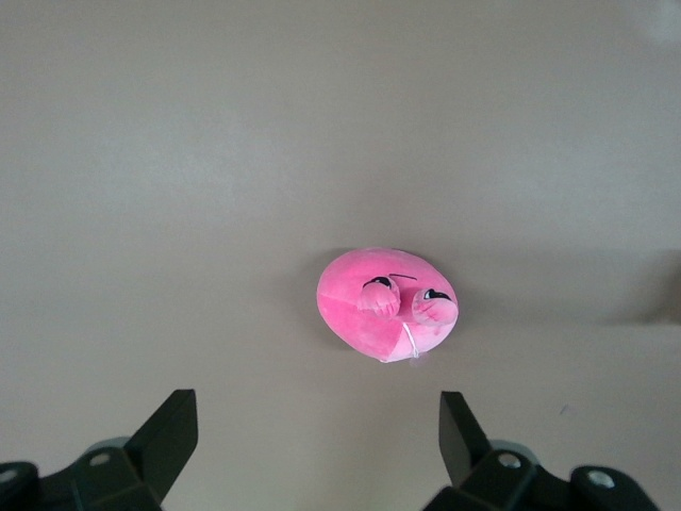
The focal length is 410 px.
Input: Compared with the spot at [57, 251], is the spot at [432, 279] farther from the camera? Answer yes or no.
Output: no
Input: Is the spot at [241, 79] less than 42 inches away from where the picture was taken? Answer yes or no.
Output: yes
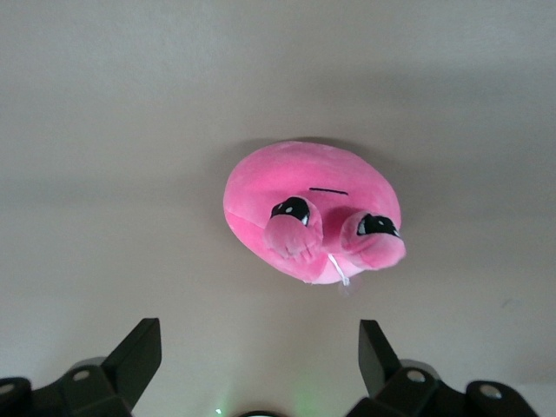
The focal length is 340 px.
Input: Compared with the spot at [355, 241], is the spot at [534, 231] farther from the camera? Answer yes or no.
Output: yes
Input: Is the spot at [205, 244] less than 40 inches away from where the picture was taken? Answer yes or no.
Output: yes
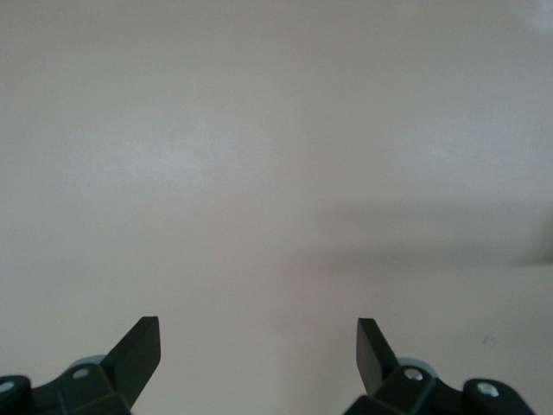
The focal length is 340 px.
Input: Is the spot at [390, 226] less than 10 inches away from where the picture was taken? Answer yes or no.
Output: no
